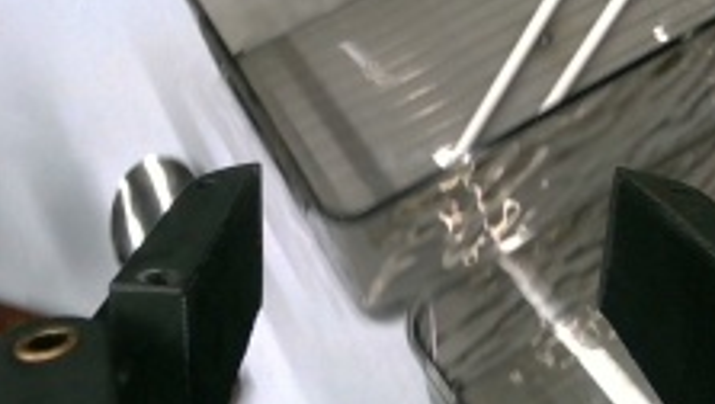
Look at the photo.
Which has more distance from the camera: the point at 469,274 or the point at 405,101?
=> The point at 405,101.
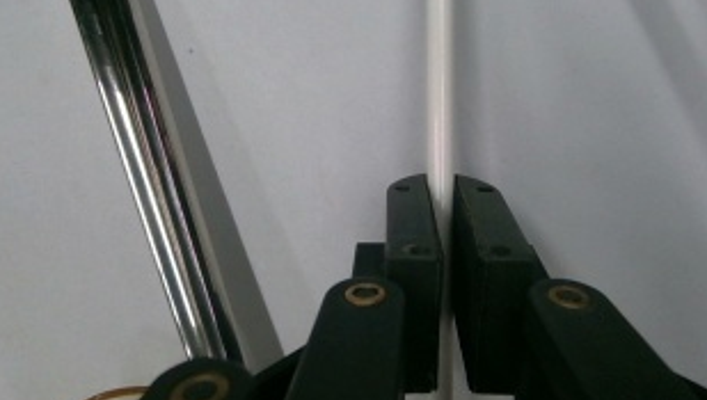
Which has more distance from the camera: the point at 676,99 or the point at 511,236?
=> The point at 676,99.
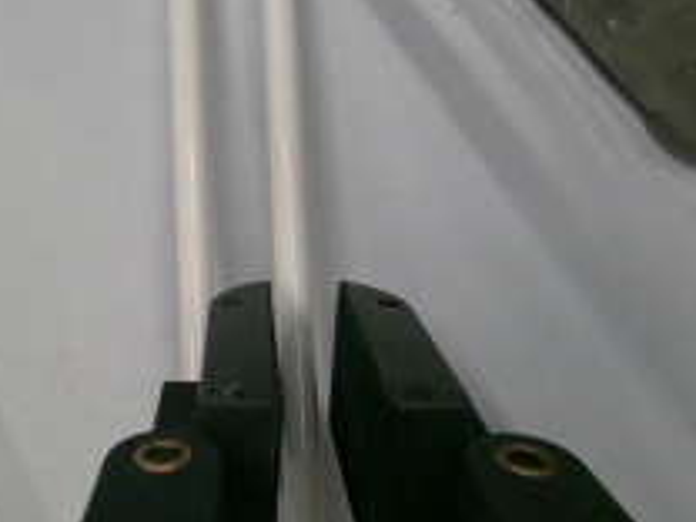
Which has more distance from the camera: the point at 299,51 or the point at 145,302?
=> The point at 299,51.
